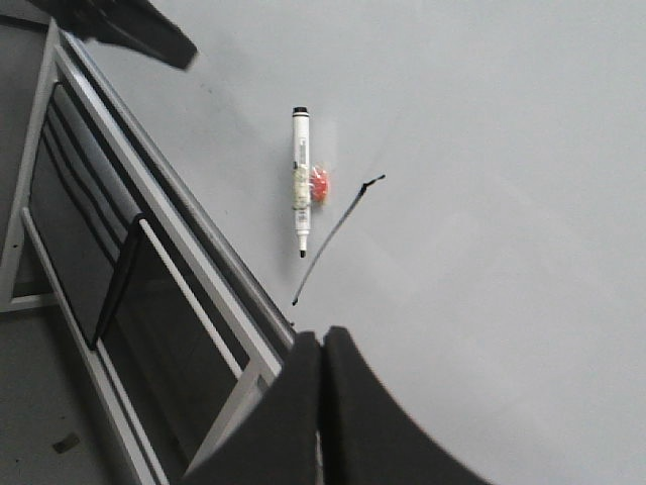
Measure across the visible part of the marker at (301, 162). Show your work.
Physical size ≈ 13.6 cm
Endpoints: (301, 107), (302, 257)
Apparent size = sqrt((302 - 301)^2 + (257 - 107)^2) = 150 px
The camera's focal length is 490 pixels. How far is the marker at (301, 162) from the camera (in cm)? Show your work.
Depth = focal length * physical size / apparent size = 490 * 13.6 / 150 = 44.4 cm
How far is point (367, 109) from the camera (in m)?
0.417
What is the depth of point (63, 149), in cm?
87.2
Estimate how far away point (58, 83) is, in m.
0.893
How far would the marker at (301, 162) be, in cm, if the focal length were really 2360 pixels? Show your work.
Depth = focal length * physical size / apparent size = 2360 * 13.6 / 150 = 214.0 cm
